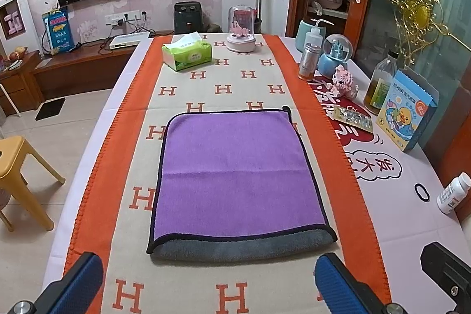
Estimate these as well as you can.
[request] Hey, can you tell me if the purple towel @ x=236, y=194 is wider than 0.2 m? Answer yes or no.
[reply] yes
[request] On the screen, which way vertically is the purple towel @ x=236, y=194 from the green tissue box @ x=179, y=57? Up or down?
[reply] down
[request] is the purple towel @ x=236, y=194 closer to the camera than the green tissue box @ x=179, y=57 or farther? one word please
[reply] closer
